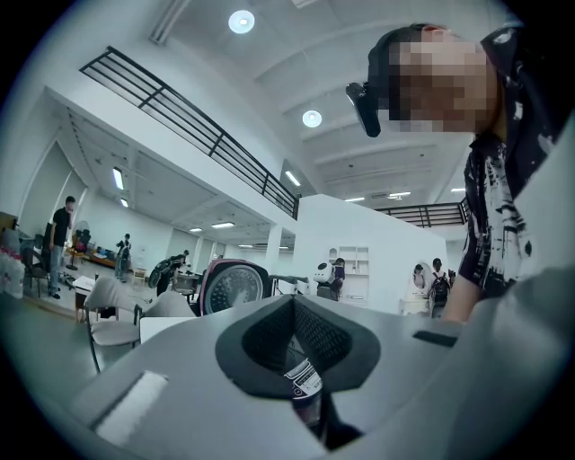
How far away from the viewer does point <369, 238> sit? 305.8 cm
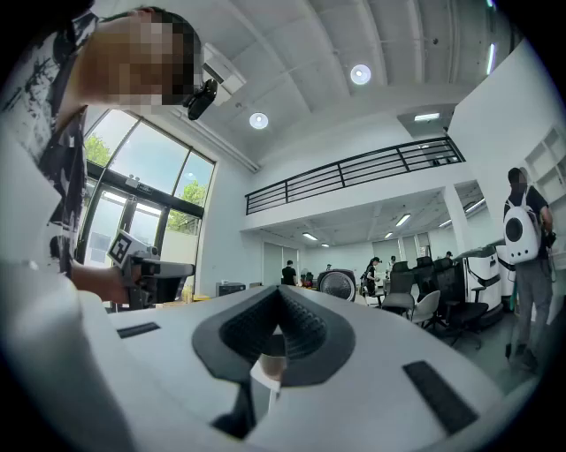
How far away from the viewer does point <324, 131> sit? 358.9 cm
